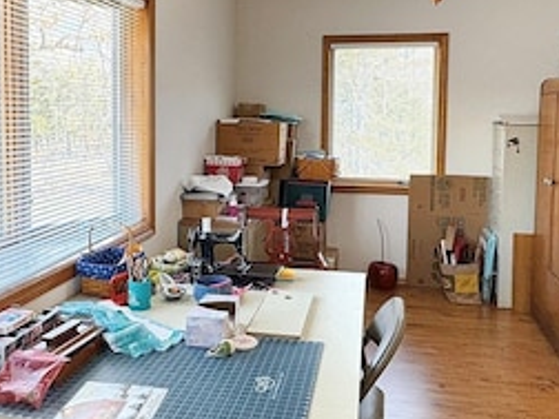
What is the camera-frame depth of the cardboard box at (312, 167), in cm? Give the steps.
Edges: (294, 165), (337, 167)
Physical size parallel to the image plane ≈ 33.9 cm
Size in the image = sqrt((337 - 294)^2 + (167 - 165)^2) = 43 px
Focal length ≈ 580 px
Distance from the camera = focal length * physical size / size in the image = 580 * 33.9 / 43 = 457.3 cm
